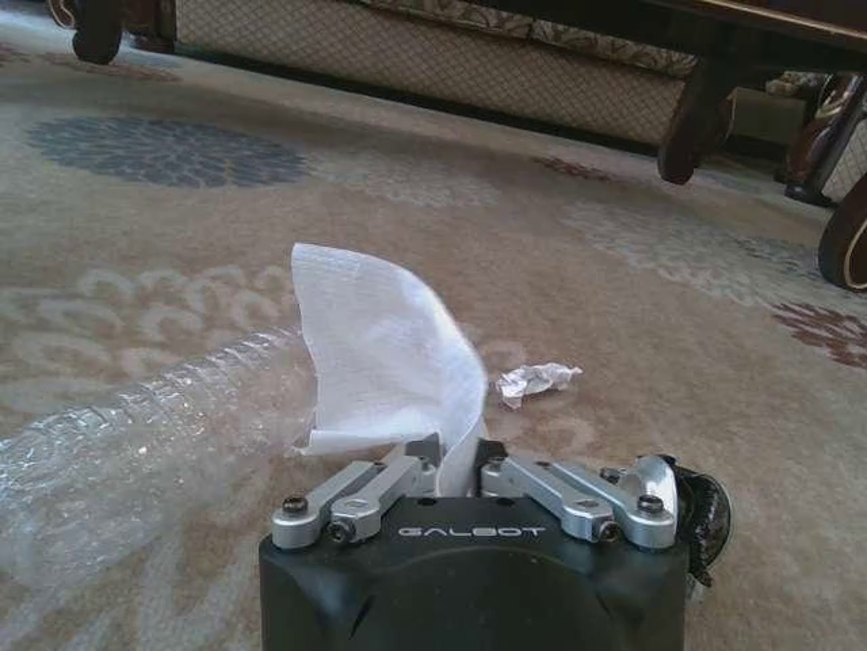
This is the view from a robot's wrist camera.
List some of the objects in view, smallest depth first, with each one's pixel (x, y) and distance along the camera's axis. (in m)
1. clear plastic bottle: [81, 490], 0.238 m
2. crumpled white paper: [526, 380], 0.368 m
3. beige patterned sofa: [450, 50], 1.658 m

